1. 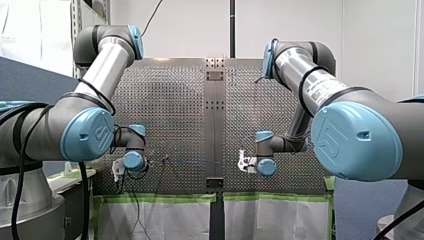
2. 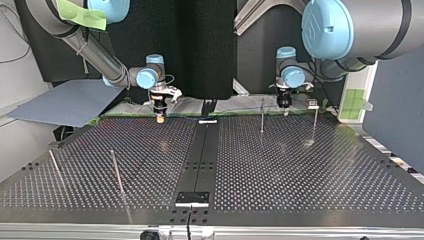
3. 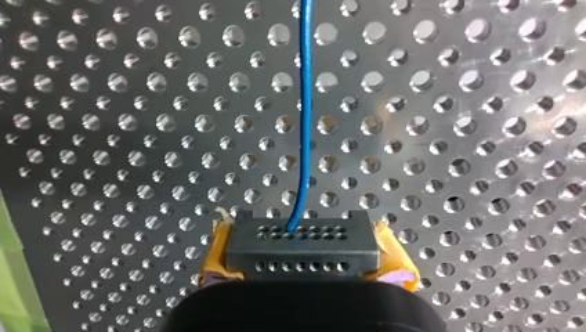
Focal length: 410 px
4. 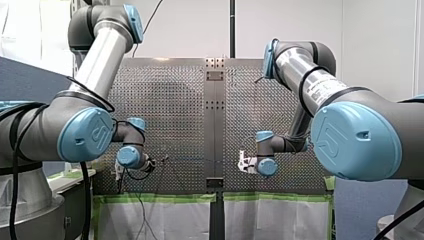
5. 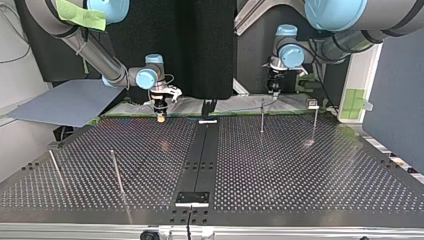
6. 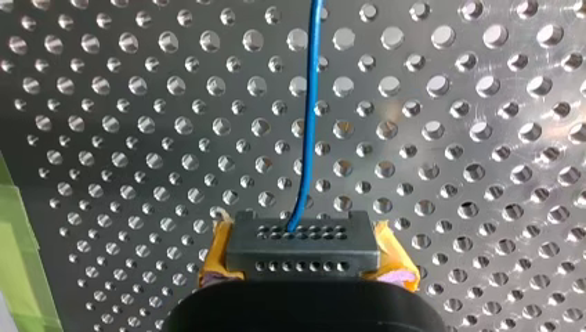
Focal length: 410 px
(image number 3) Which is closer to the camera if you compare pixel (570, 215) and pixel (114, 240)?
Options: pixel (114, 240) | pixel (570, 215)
pixel (570, 215)
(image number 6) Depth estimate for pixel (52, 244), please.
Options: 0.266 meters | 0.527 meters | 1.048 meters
0.266 meters
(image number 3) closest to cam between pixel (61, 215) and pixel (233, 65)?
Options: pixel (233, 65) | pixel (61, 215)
pixel (233, 65)
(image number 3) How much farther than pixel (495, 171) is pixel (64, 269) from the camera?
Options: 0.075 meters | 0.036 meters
0.075 meters
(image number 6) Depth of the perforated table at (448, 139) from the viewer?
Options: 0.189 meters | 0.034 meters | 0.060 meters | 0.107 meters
0.189 meters
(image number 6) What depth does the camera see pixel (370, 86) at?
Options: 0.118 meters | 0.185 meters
0.185 meters
